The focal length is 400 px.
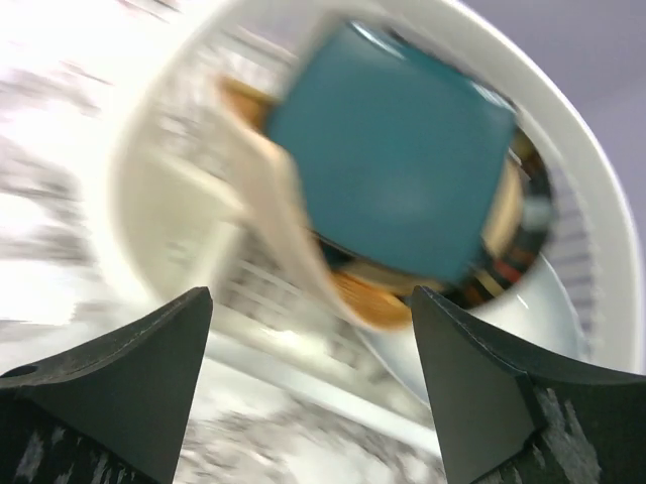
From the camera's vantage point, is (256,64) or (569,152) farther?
(256,64)

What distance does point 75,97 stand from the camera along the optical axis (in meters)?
0.338

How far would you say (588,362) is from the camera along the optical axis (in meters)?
0.327

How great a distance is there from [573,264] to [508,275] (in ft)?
0.245

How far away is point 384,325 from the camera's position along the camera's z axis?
26.3cm

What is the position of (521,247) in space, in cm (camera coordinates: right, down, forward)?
(17.3, 0.3, 34.9)

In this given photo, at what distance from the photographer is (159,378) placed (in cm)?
10.4

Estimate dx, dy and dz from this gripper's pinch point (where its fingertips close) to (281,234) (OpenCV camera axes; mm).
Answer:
(-13, -24, 24)

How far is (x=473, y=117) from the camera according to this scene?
0.305 m

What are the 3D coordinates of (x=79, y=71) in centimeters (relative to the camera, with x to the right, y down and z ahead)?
(-21.7, -15.2, 34.4)

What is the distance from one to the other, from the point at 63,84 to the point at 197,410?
0.983ft

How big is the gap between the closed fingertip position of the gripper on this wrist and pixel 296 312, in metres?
0.224

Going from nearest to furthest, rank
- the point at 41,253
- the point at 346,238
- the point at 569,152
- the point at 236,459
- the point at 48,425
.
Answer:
the point at 48,425, the point at 346,238, the point at 41,253, the point at 236,459, the point at 569,152

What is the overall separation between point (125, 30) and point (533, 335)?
1.542ft

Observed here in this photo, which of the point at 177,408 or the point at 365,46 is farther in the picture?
the point at 365,46

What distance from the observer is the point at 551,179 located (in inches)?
14.88

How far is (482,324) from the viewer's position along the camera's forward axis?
4.14 inches

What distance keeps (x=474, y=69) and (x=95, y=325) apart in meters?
0.382

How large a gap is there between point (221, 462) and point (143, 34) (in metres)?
0.393

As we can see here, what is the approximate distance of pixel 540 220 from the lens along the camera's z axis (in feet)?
1.161

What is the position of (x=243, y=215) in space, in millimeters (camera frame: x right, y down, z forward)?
(-54, -19, 262)

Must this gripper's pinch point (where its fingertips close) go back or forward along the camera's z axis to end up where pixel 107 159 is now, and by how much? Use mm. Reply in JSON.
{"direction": "forward", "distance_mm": 35}

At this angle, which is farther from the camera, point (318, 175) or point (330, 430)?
point (330, 430)

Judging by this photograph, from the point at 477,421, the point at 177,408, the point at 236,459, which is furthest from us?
the point at 236,459

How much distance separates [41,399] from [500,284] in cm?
34.9

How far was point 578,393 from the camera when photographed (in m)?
0.052

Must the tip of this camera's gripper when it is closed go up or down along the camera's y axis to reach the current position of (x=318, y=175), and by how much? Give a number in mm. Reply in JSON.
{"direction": "up", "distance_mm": 68}
